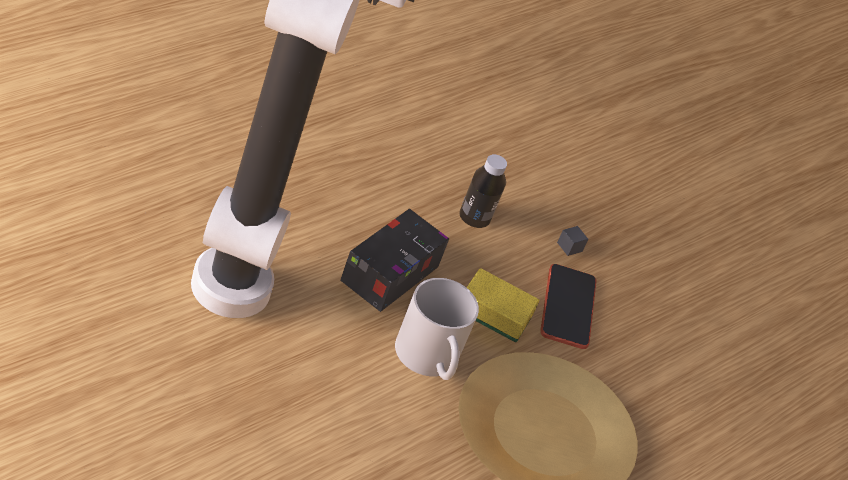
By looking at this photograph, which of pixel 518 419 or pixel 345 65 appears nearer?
pixel 518 419

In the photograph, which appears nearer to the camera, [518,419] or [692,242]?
[518,419]

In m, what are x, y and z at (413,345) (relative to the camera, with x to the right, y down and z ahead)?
(-0.014, 0.139, 2.137)

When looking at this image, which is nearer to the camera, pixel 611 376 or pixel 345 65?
pixel 611 376

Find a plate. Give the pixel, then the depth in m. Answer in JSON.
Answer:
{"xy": [546, 421], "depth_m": 2.158}

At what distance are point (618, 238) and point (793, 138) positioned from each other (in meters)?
0.477

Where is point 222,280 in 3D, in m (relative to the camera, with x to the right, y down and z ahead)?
(-0.264, 0.053, 2.127)

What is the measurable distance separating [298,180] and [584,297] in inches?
17.62

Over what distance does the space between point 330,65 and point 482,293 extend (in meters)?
0.525

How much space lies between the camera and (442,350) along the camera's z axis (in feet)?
6.981

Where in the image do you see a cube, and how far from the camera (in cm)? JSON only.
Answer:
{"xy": [572, 240], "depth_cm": 238.4}

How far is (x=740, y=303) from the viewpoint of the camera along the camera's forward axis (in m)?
2.429

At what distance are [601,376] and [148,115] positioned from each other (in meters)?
0.757

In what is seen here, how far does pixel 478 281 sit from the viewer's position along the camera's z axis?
2.259 m

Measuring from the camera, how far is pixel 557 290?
233.2 centimetres

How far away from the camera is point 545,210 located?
2.458 m

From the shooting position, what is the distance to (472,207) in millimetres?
2368

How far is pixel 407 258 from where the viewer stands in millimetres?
2219

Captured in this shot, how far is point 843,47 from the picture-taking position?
299.4 centimetres
